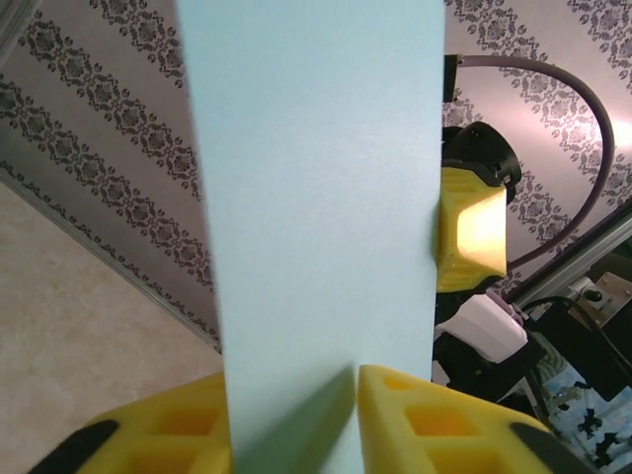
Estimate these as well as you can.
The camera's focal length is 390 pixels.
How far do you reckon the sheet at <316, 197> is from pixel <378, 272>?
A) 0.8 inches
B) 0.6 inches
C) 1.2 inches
C) 1.2 inches
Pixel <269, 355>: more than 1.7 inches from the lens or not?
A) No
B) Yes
B) Yes
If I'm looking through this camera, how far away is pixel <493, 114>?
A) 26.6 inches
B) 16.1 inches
A) 26.6 inches
